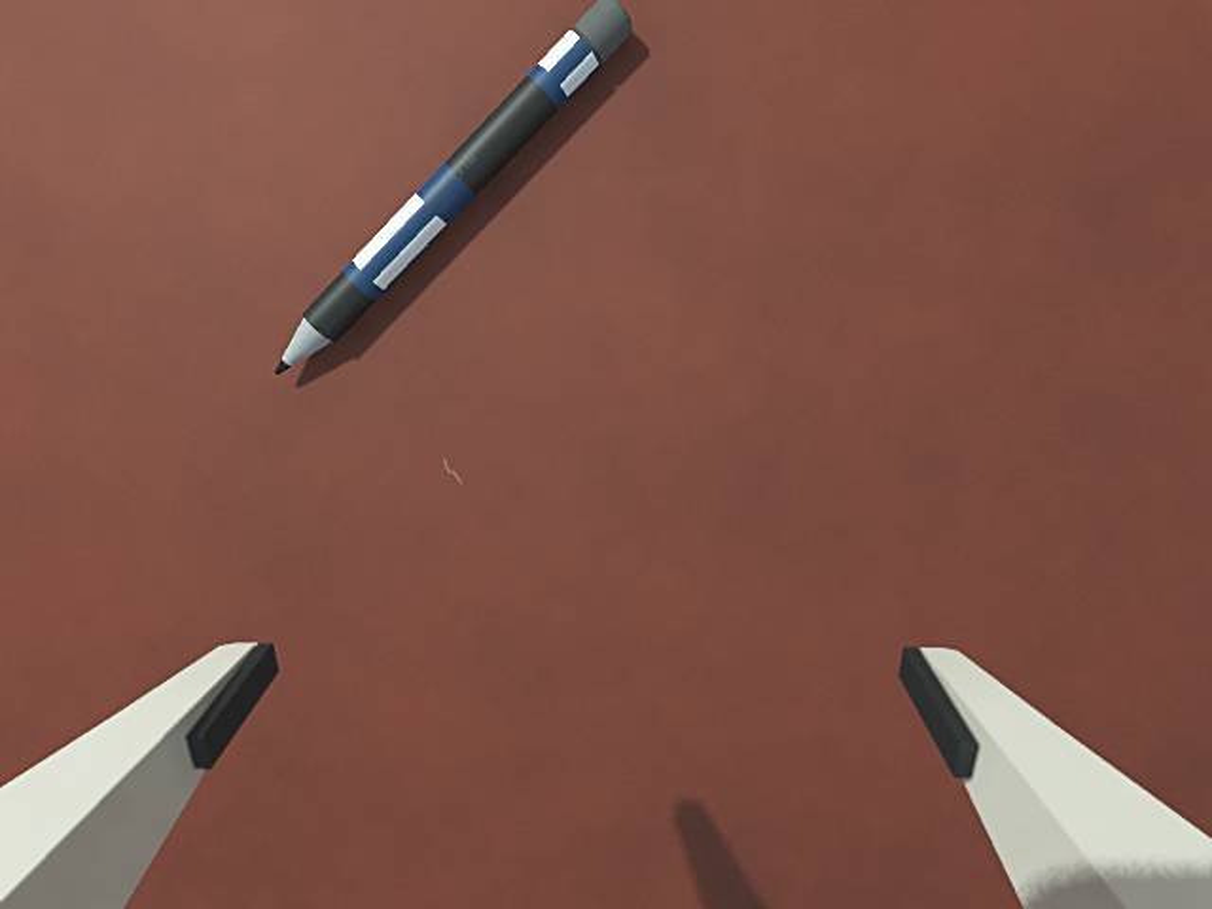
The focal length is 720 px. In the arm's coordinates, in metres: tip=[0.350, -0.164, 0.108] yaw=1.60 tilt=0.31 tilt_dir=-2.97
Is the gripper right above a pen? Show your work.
Pen: pixel (461, 178)
Going straight down, the gripper lands at: (622, 532)
Gap right in the picture ≈ -0.035 m
Gap up in the picture ≈ 0.080 m
Picture right, in the arm's axes = (cos(yaw), sin(yaw)) = (cos(1.60), sin(1.60)) = (-0.029, 1.000)
Picture up, in the arm's axes = (-sin(yaw), cos(yaw)) = (-1.000, -0.029)
Move = gap right × picture right + gap up × picture up = -0.035 × (-0.029, 1.000) + 0.080 × (-1.000, -0.029) = (-0.079, -0.037) m
New position = tip + move = (0.350, -0.164) + (-0.079, -0.037) = (0.271, -0.201) m
Distance to move = √((-0.079)² + (-0.037)²) = 0.087 m
Lined up (within 0.02 m)? 0.087 ≥ 0.02, so no
